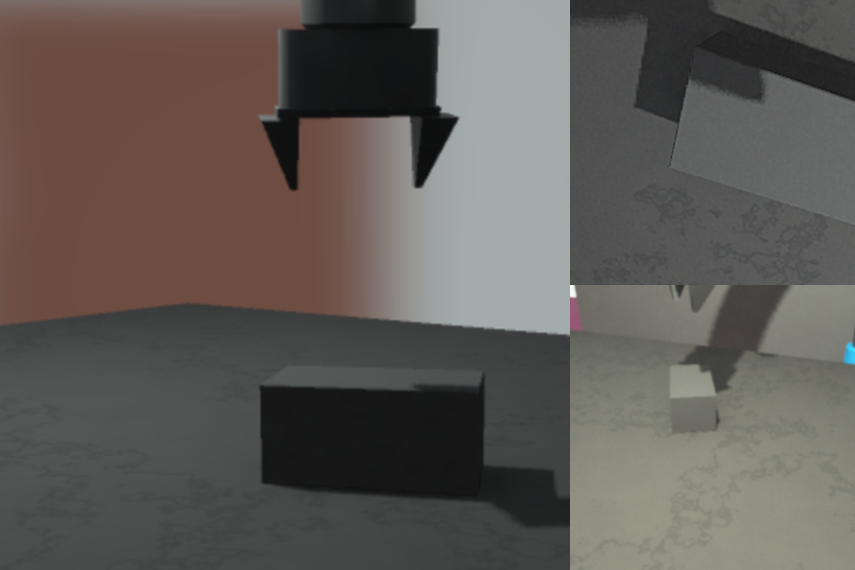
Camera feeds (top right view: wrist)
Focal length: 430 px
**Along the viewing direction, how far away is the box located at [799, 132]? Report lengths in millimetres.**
About 217 millimetres.

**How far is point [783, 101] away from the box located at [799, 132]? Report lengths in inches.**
About 0.7 inches.

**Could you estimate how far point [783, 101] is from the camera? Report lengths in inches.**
About 8.4 inches.

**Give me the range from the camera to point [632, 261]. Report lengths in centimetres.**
About 34.9 centimetres.

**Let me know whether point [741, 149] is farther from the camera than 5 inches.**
Yes.

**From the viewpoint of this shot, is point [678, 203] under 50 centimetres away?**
Yes.

